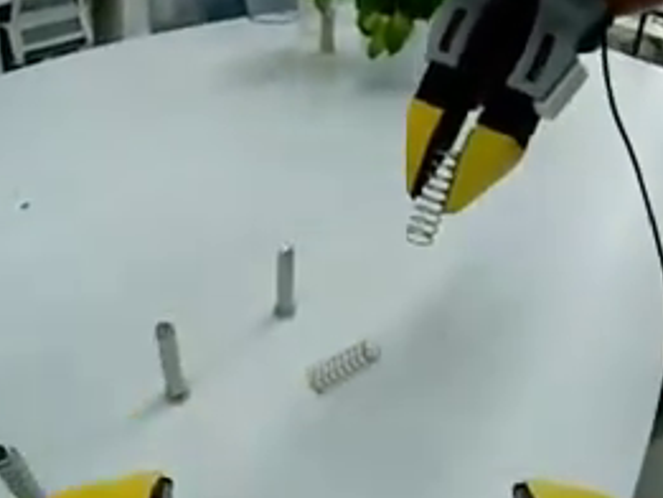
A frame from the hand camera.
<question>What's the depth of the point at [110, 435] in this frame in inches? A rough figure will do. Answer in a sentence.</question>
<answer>The depth is 11 in.</answer>
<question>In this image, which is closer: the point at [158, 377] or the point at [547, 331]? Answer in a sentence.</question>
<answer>The point at [158, 377] is closer to the camera.</answer>
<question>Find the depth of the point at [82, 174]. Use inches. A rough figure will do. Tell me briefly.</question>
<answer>Maybe 22 in.</answer>
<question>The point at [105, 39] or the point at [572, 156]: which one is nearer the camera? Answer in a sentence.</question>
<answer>The point at [572, 156] is the nearer one.</answer>
